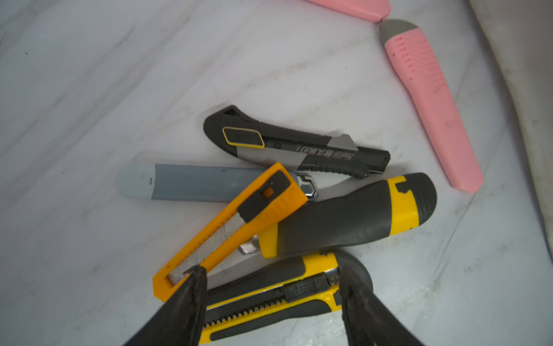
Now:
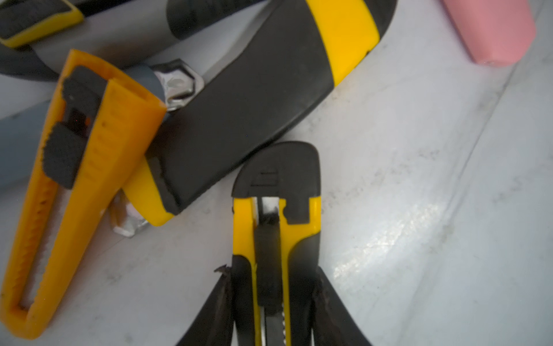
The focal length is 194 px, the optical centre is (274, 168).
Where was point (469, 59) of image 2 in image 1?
[450, 185]
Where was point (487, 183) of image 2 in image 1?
[460, 258]
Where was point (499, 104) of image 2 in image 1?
[466, 213]
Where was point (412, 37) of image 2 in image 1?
[418, 167]
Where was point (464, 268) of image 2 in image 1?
[446, 311]
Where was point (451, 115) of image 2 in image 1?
[439, 213]
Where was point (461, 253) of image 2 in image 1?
[445, 301]
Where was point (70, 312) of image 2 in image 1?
hidden
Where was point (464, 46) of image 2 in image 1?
[447, 177]
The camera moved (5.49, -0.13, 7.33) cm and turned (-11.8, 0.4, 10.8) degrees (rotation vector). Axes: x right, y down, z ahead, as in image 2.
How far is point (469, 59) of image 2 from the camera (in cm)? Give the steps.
Same point in image 1: (450, 185)
Lens distortion: small, but non-square pixels can throw off triangulation
Depth ≈ 9.1 cm
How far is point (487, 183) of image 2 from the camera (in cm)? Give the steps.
Same point in image 1: (460, 258)
Lens distortion: small, but non-square pixels can throw off triangulation
Depth ≈ 9.4 cm
